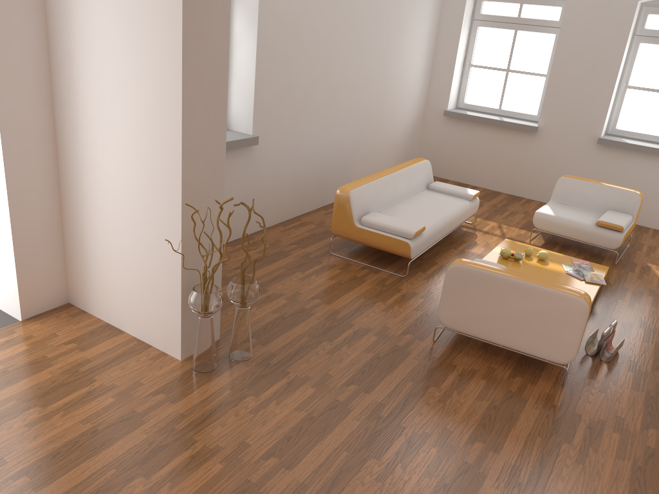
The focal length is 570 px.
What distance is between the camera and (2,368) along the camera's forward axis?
331 cm

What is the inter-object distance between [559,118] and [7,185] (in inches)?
259

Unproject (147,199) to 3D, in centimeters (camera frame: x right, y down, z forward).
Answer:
(-106, -28, 333)

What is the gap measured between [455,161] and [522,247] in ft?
10.1

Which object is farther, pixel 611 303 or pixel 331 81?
pixel 331 81

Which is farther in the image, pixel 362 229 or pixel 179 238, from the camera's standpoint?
pixel 362 229

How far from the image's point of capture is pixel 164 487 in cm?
262

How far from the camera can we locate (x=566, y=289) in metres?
3.54

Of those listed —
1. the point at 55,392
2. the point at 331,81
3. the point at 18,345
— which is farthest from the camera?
the point at 331,81

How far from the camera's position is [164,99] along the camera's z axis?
3037mm

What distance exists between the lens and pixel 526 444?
315 cm

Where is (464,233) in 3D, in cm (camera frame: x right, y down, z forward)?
(151, -15, 637)

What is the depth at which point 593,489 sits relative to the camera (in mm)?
2884

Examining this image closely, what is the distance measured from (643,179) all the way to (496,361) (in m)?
4.61

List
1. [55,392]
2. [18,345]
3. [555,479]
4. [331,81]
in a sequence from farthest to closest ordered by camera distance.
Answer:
[331,81], [18,345], [55,392], [555,479]

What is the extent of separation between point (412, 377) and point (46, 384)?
2.17 meters

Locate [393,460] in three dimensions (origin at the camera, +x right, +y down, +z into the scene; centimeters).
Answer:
(33, 110, 294)

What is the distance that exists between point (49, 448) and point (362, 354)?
1930 millimetres

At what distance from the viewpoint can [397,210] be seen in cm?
570

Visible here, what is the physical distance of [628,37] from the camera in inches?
271

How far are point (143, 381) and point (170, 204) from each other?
105cm

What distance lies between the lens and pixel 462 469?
9.59 ft
